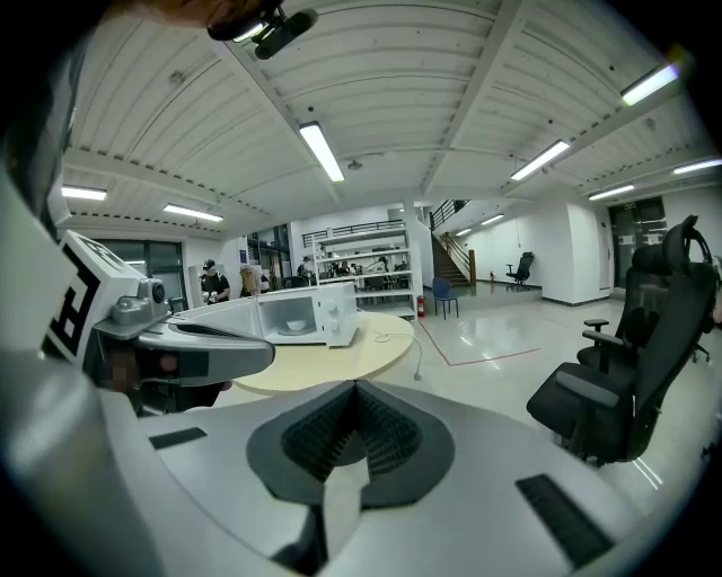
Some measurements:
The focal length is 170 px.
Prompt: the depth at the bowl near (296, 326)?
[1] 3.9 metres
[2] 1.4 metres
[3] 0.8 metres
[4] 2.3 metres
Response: [3] 0.8 metres

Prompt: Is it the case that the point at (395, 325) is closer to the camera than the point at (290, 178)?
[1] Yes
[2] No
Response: [1] Yes

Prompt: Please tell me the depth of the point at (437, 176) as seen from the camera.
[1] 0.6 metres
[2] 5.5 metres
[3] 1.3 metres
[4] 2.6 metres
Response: [4] 2.6 metres

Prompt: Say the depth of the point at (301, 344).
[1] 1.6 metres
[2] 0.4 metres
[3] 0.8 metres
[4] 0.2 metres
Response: [3] 0.8 metres

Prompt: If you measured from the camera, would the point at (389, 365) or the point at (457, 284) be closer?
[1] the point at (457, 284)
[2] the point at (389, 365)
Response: [2] the point at (389, 365)

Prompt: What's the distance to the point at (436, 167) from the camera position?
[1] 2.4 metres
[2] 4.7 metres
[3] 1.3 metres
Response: [1] 2.4 metres

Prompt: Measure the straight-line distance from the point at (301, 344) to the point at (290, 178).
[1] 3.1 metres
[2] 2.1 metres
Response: [1] 3.1 metres

